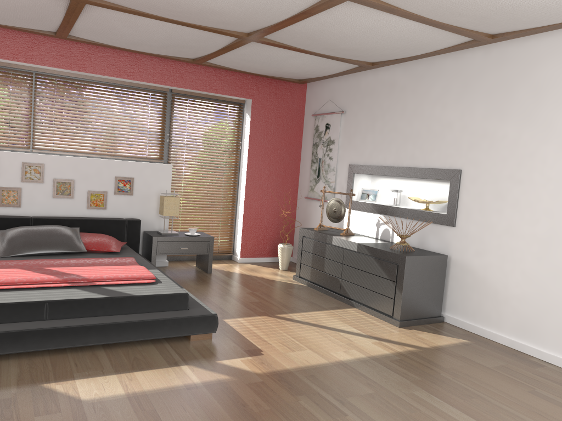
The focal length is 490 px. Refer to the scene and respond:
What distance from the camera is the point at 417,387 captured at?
2.93m

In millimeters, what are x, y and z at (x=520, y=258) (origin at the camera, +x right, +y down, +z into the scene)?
(1859, 373, 3778)

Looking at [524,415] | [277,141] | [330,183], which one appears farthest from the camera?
[277,141]

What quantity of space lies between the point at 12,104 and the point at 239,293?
3050 millimetres

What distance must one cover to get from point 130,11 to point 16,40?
1830mm

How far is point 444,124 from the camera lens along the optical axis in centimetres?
447

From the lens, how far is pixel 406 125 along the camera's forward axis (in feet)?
16.0

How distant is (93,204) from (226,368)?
9.93ft

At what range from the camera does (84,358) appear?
295cm

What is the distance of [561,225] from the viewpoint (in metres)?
3.51

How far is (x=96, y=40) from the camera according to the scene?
189 inches

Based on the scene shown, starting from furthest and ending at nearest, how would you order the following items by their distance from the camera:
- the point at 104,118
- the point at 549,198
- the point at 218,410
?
the point at 104,118 > the point at 549,198 > the point at 218,410

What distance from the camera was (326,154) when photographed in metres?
6.05

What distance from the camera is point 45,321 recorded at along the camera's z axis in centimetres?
300

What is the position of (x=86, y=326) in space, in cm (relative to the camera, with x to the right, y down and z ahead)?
(-120, 72, 301)

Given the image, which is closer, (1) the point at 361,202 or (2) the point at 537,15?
(2) the point at 537,15

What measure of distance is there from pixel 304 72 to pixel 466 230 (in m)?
2.45

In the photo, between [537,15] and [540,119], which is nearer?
[537,15]

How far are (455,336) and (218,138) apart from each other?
3.69 meters

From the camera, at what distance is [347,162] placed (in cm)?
571

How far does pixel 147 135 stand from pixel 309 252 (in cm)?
239

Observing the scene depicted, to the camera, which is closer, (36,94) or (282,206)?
(36,94)

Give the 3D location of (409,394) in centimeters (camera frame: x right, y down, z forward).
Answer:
(75, 107, 282)
